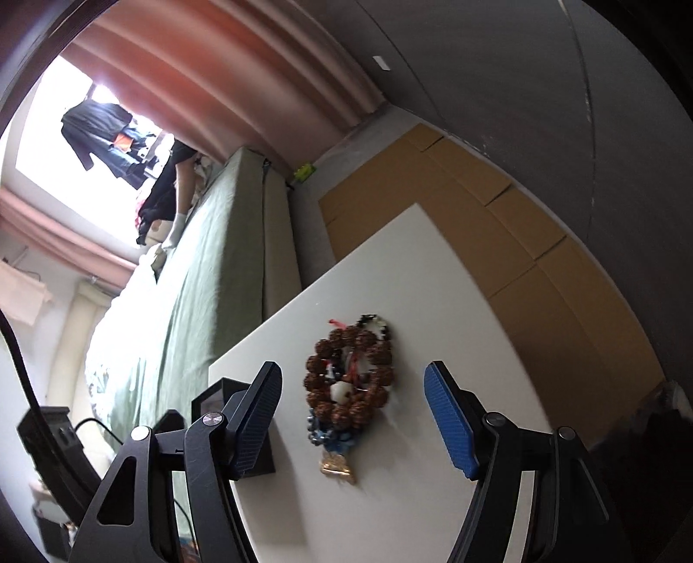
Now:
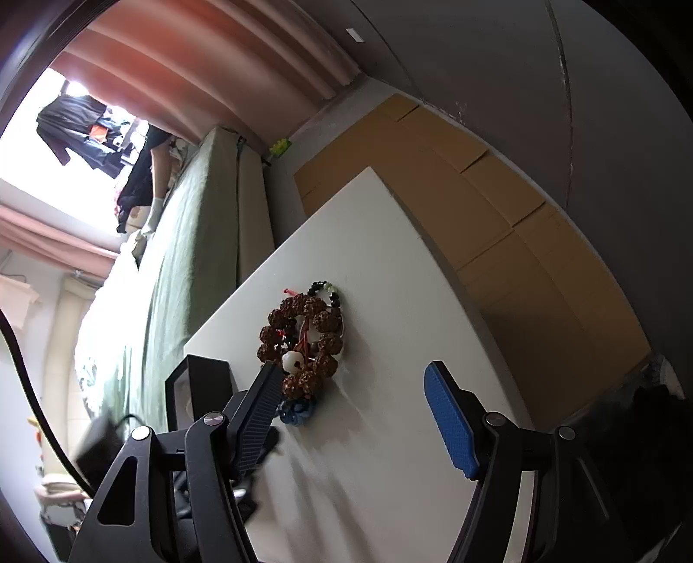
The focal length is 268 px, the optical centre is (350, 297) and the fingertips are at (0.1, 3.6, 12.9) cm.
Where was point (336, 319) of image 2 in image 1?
[387, 352]
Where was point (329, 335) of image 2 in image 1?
[383, 368]
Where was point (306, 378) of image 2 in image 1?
[358, 408]
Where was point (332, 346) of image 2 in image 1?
[385, 378]
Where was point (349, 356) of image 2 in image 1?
[399, 387]
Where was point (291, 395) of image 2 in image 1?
[340, 424]
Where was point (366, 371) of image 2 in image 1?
[416, 401]
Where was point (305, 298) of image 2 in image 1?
[356, 330]
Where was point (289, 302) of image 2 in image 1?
[340, 333]
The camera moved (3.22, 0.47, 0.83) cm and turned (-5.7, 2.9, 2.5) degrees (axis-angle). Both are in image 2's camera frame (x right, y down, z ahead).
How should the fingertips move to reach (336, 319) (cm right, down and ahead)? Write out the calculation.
Same point in image 1: (387, 352)
Lens distortion: small
Without the rotation = (387, 352) rotated by (5.7, -2.9, -2.5) degrees = (375, 323)
Shift in x = 375 − 336 = 39 px
Pixels from centre = 375 − 350 = 25 px
Depth = (focal length × move right − pixels from centre × move ahead) ÷ shift = (268 × 3.22 − 25 × 0.83) ÷ 39 = (862.96 − 20.75) ÷ 39 = 842.21 ÷ 39 = 21.6 cm
Right of the camera = (x − centre x) × depth ÷ focal length = (336 − 350) × 21.6 ÷ 268 = -1.1 cm
Down from the camera = (y − centre y) × depth ÷ focal length = (319 − 297) × 21.6 ÷ 268 = 1.8 cm
Offset = (right, down, depth) − fingertips = (-1.1, 1.8, 21.6) − (0.1, 3.6, 12.9) = (-1.2, -1.8, 8.7) cm
Would closing now pinch that exact spot? no
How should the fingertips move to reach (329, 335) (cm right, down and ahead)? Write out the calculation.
Same point in image 1: (383, 368)
Lens distortion: small
Without the rotation = (383, 368) rotated by (5.7, -2.9, -2.5) degrees = (371, 339)
Shift in x = 371 − 329 = 42 px
Pixels from centre = 371 − 350 = 21 px
Depth = (focal length × move right − pixels from centre × move ahead) ÷ shift = (268 × 3.22 − 21 × 0.83) ÷ 42 = (862.96 − 17.43) ÷ 42 = 845.53 ÷ 42 = 20.1 cm
Right of the camera = (x − centre x) × depth ÷ focal length = (329 − 350) × 20.1 ÷ 268 = -1.6 cm
Down from the camera = (y − centre y) × depth ÷ focal length = (335 − 297) × 20.1 ÷ 268 = 2.9 cm
Offset = (right, down, depth) − fingertips = (-1.6, 2.9, 20.1) − (0.1, 3.6, 12.9) = (-1.7, -0.7, 7.2) cm
Would closing now pinch that exact spot? no
